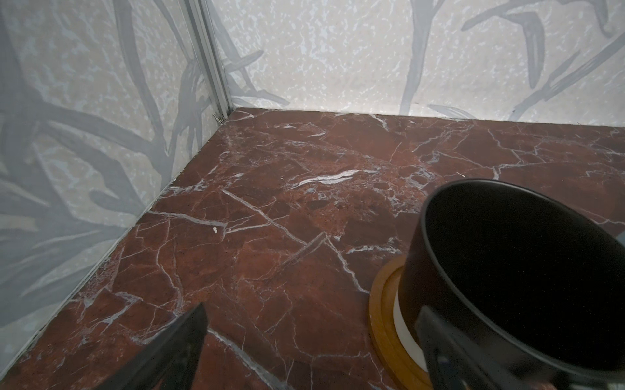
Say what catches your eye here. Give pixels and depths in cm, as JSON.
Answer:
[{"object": "wooden coaster", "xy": [381, 304], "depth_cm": 18.0}]

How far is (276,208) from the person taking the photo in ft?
0.881

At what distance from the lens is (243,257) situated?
8.84 inches

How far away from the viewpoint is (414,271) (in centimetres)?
11.4

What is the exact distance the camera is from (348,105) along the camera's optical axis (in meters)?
0.466

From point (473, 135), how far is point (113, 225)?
0.558 meters

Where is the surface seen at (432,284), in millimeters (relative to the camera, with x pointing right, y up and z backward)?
(54, -38, -97)

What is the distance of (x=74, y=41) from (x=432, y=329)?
0.401 m

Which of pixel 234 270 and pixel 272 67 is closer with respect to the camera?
pixel 234 270

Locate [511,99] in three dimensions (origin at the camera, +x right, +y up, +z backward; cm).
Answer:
(37.3, 16.5, -40.9)

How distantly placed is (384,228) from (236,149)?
256 millimetres

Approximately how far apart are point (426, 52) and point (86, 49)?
1.595ft

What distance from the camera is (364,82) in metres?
0.433

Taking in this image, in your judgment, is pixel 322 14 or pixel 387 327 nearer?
pixel 387 327

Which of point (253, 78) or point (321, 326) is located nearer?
point (321, 326)

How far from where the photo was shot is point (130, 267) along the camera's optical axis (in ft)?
0.725

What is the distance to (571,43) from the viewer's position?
1.140ft

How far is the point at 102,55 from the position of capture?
0.268m
